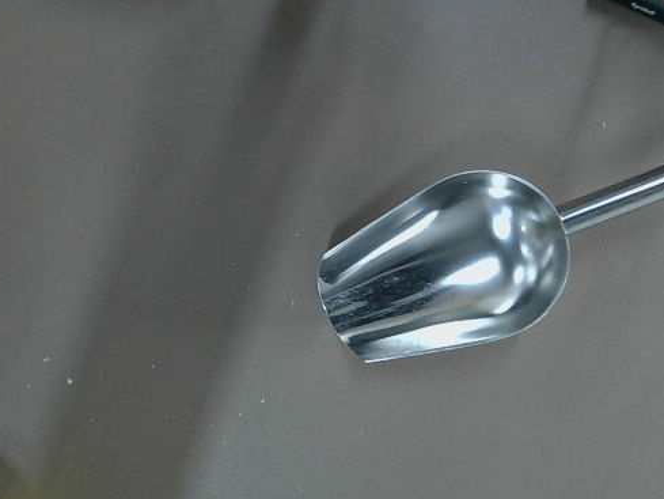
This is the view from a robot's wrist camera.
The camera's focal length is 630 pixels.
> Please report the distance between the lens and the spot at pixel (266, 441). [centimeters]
39.5 cm
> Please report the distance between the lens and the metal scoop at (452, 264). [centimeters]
36.0 cm
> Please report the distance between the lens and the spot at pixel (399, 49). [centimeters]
38.5 cm
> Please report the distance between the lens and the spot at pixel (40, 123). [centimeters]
38.9 cm
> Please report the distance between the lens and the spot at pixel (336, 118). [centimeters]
38.7 cm
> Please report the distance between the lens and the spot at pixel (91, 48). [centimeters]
38.7 cm
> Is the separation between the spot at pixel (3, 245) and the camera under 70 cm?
yep
